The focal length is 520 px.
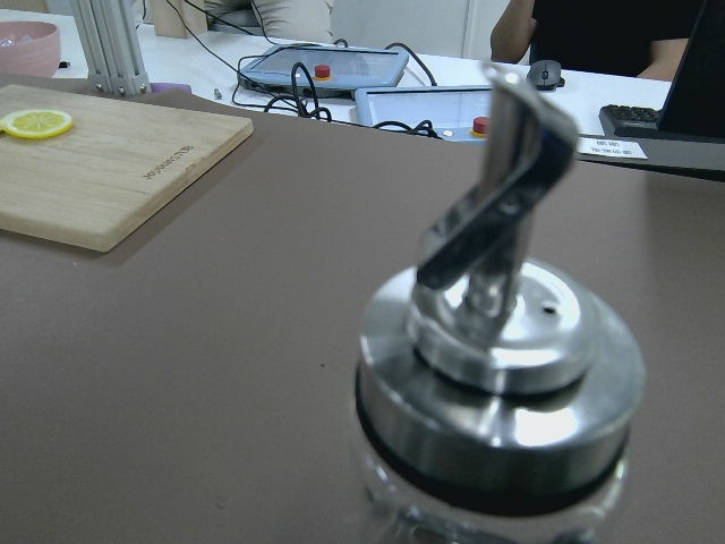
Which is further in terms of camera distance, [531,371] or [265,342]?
[265,342]

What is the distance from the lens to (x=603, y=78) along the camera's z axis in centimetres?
106.1

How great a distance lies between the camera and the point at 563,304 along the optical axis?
0.312ft

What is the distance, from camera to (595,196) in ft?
1.54

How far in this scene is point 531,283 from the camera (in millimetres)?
100

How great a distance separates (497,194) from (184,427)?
0.24 meters

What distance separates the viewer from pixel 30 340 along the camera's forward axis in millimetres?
317

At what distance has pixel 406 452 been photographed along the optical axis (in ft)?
0.30

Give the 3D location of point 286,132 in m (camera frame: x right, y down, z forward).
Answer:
(-0.085, -0.151, 0.573)

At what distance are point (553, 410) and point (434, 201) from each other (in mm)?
385

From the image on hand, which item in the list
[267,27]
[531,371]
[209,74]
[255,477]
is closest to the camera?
[531,371]

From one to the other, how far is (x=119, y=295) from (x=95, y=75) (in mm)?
418

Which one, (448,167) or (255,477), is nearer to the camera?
(255,477)

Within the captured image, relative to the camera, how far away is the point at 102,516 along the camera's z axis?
0.762 feet

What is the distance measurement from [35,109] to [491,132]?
2.097ft

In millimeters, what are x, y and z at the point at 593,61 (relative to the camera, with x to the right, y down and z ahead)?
(589, -537, 1346)

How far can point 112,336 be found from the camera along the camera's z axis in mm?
322

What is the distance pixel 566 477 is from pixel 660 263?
365mm

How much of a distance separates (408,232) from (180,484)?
248 millimetres

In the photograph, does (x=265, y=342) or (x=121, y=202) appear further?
(x=121, y=202)

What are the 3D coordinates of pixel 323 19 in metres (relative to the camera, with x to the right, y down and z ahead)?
(-0.111, -0.690, 1.443)

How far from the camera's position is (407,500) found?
0.10m

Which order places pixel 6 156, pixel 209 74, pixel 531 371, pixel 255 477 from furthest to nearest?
pixel 209 74
pixel 6 156
pixel 255 477
pixel 531 371
